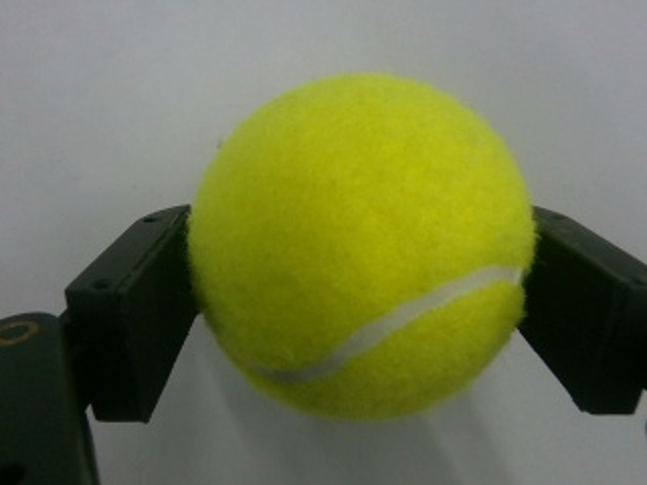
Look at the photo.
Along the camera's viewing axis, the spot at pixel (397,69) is 137mm out.
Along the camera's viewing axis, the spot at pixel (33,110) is 122mm out.
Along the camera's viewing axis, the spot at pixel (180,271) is 88mm out.
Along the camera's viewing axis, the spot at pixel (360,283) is 66mm out.
